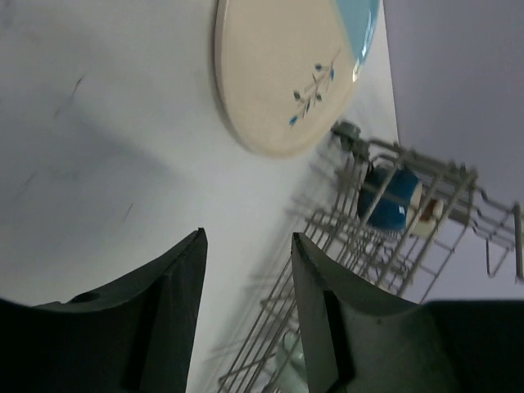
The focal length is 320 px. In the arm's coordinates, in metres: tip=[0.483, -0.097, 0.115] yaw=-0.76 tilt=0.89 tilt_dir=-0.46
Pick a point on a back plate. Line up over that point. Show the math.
Back plate: pixel (282, 74)
Spot straight below the gripper: (133, 163)
Error right in the picture ≈ 0.139 m
Error up in the picture ≈ 0.027 m
Picture right, in the arm's axes = (cos(yaw), sin(yaw)) = (cos(-0.76), sin(-0.76)) = (0.725, -0.689)
Picture up, in the arm's axes = (-sin(yaw), cos(yaw)) = (0.689, 0.725)
Move = error right * picture right + error up * picture up = 0.139 * (0.725, -0.689) + 0.027 * (0.689, 0.725) = (0.119, -0.076) m
New position = tip + move = (0.483, -0.097) + (0.119, -0.076) = (0.602, -0.173) m
Distance to move = sqrt(0.119^2 + (-0.076)^2) = 0.141 m
Lined up already (within 0.02 m)? 0.141 >= 0.02, so no
